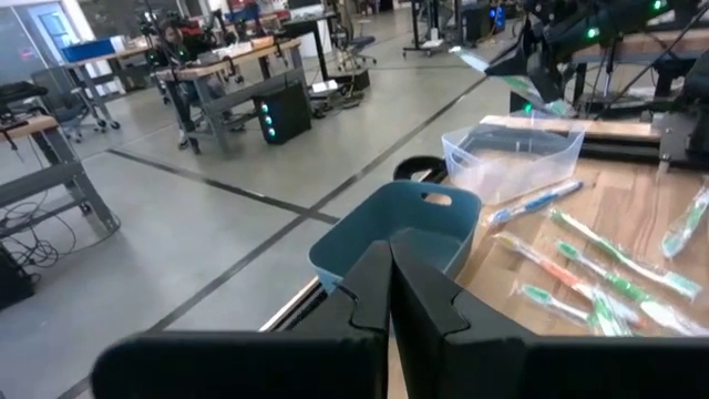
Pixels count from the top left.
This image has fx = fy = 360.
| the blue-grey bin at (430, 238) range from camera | 0.5 metres |
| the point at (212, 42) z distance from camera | 3.6 metres |
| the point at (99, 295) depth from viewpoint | 2.0 metres |
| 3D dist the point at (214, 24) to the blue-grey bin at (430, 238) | 4.4 metres |
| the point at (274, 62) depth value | 4.0 metres |
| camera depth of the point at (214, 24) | 4.0 metres |
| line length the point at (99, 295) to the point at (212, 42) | 2.6 metres |
